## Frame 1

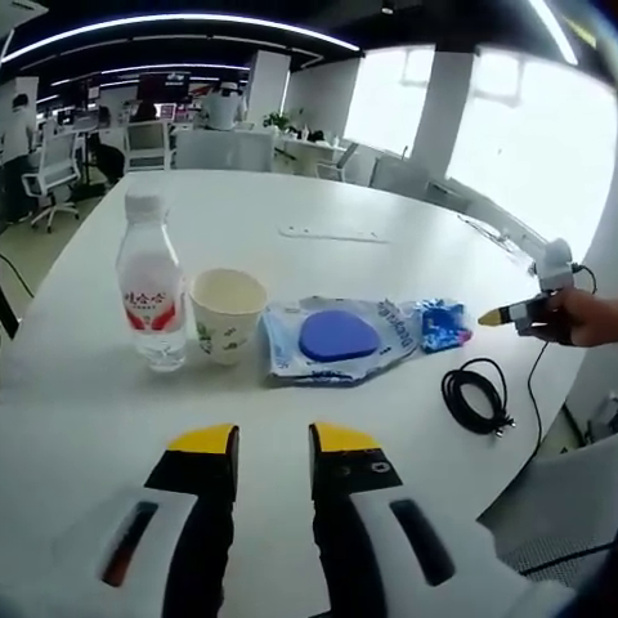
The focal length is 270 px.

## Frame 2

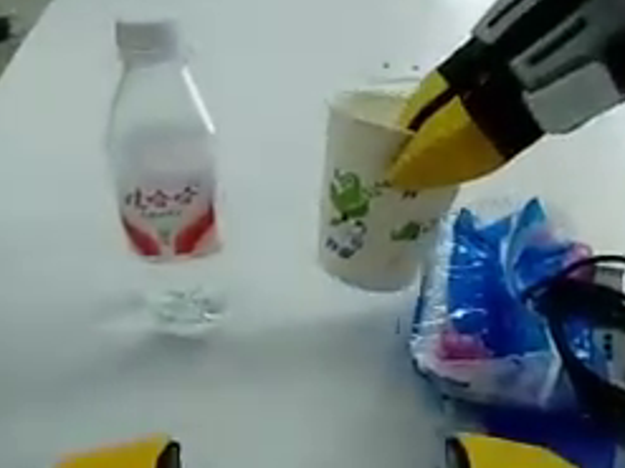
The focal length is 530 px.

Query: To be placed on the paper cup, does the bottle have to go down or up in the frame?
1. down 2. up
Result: 1
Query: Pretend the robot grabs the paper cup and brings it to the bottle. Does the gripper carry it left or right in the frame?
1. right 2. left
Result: 2
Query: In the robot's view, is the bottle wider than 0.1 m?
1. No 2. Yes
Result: 1
